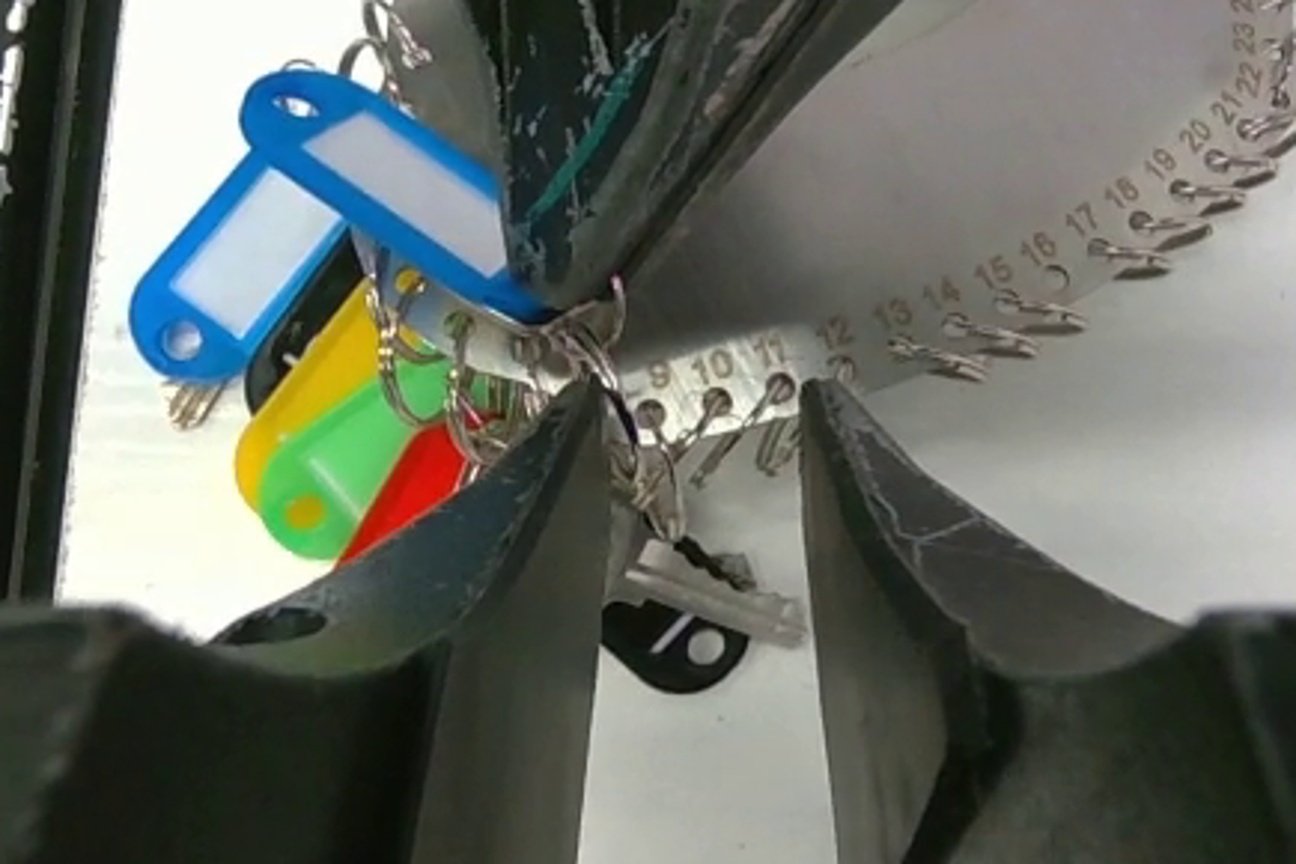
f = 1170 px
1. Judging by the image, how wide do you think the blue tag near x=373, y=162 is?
My estimate is 1.5 cm.
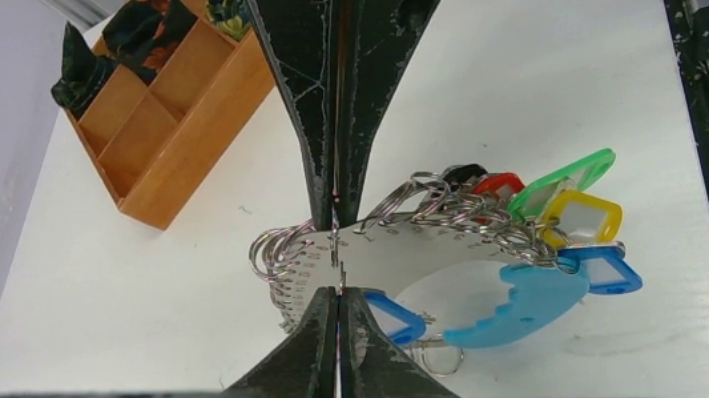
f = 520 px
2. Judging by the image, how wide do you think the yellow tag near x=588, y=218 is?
My estimate is 1.7 cm.
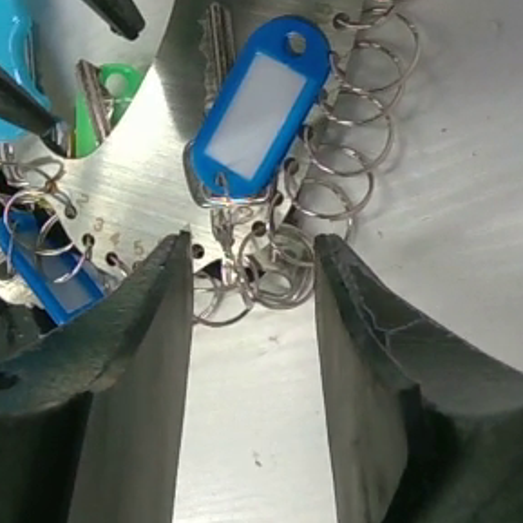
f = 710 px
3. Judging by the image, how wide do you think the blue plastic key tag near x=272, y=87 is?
My estimate is 2.3 cm.
